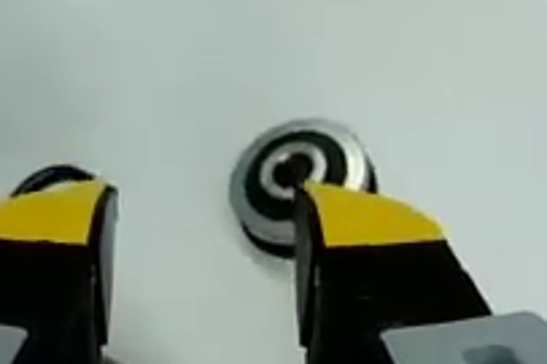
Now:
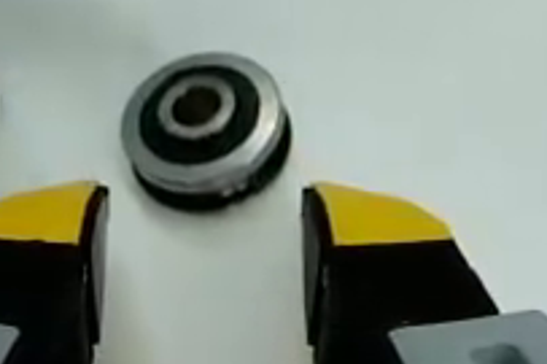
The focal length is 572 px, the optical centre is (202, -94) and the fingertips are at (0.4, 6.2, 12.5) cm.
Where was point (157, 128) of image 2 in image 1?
[260, 190]
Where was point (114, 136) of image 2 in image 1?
[223, 200]
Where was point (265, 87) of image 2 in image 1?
[349, 144]
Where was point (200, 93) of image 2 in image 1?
[297, 158]
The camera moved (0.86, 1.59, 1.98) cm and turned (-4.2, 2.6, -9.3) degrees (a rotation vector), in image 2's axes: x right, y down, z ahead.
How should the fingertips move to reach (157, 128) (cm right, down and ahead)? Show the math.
Same point in image 1: (260, 190)
Lens distortion: too large to triangulate
Estimated depth ≈ 13.6 cm
Right of the camera ≈ -1.1 cm
Down from the camera ≈ 5.5 cm
Offset = (right, down, depth) - fingertips = (-1.1, 5.5, 13.6) - (0.4, 6.2, 12.5) = (-1.5, -0.7, 1.1) cm
Between the fingers? maybe
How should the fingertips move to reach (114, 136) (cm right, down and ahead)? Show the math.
Same point in image 1: (223, 200)
Lens distortion: too large to triangulate
Estimated depth ≈ 16.0 cm
Right of the camera ≈ -2.6 cm
Down from the camera ≈ 6.8 cm
Offset = (right, down, depth) - fingertips = (-2.6, 6.8, 16.0) - (0.4, 6.2, 12.5) = (-3.0, 0.6, 3.5) cm
Between the fingers? no
